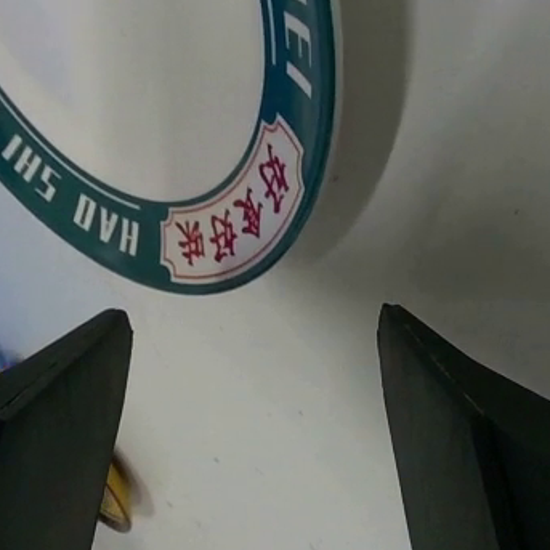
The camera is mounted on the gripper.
Q: left or right of the jaws: the plate at (109, 5)
A: Left
Q: Estimate the camera's range to the plate at (109, 5). Round it. Write numbers in words.
A: Sixteen centimetres
